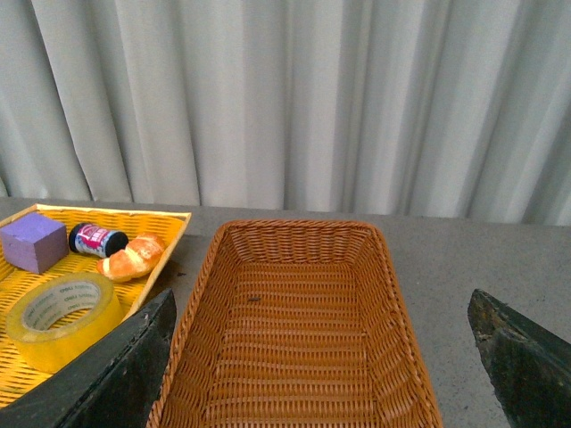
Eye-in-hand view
left or right of the gripper, the tape located at column 46, row 349?
left
Are my finger tips less than 60 centimeters off from the basket located at column 294, row 336?
yep
Depth reading at the tape located at column 46, row 349? [centimetres] Round it.
about 36 centimeters
